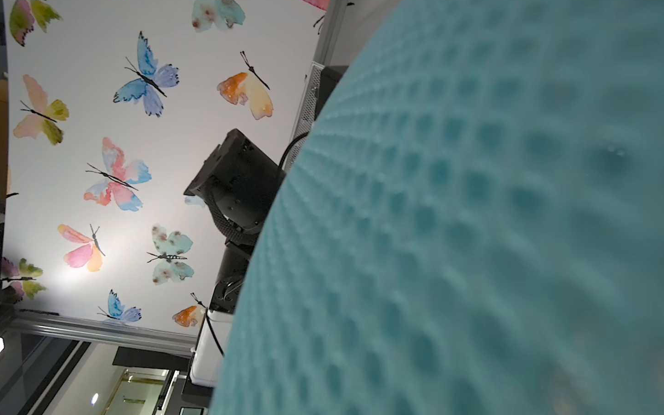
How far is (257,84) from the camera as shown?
618 mm

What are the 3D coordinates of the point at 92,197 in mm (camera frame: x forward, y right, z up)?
(681, -522, 20)

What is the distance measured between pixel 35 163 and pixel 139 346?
1.489 ft

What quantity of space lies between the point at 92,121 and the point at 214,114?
24.0 centimetres

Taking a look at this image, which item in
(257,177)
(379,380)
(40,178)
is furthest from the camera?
(40,178)

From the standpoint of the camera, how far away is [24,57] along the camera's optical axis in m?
0.575

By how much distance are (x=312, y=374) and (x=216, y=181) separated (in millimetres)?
162

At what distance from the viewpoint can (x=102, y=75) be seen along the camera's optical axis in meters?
0.594

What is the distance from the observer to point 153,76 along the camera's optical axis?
1.974 feet

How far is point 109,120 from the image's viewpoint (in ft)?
2.056

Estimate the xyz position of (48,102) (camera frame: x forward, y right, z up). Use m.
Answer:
(0.606, -0.549, 0.190)

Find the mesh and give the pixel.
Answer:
(514, 220)

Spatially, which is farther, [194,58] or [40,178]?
[40,178]

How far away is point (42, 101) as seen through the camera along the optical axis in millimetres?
606

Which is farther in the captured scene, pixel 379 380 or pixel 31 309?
pixel 31 309

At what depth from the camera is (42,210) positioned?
0.680 metres

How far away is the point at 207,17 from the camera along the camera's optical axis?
565 mm

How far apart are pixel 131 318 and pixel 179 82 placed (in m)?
0.573
